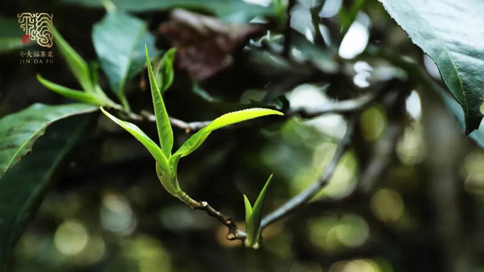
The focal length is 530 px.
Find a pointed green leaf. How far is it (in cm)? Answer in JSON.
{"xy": [160, 114], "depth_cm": 14.7}
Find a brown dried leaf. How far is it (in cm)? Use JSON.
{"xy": [204, 41], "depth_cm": 24.3}
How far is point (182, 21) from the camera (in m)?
0.246
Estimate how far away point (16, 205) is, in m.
0.193
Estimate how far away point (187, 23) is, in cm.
24.5
